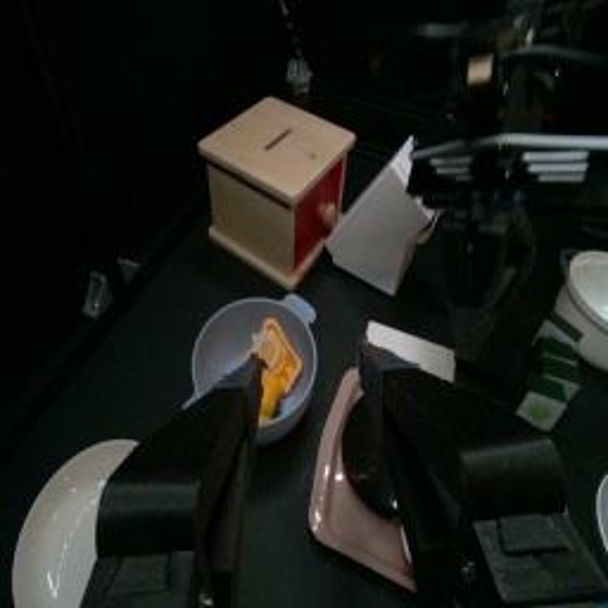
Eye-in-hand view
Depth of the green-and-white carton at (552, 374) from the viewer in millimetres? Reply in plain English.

The green-and-white carton at (552, 374) has a depth from the camera of 386 mm.

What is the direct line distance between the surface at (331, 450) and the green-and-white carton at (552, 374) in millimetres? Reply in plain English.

The surface at (331, 450) and the green-and-white carton at (552, 374) sit about 240 mm from each other.

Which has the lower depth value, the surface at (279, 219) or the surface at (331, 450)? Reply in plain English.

From the camera's viewpoint, the closer of the surface at (279, 219) and the surface at (331, 450) is the surface at (331, 450).

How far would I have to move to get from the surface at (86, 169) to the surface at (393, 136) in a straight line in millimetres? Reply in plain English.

Measured point to point, the surface at (86, 169) and the surface at (393, 136) are 537 mm apart.

